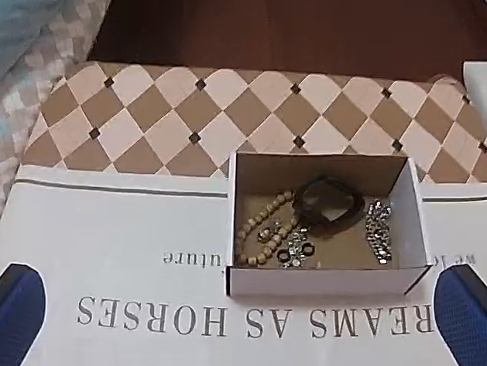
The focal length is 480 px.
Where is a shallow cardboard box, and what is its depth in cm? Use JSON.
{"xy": [398, 181], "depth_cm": 47.3}
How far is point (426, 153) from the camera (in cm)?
54.1
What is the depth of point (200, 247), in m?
0.463
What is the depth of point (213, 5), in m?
1.434
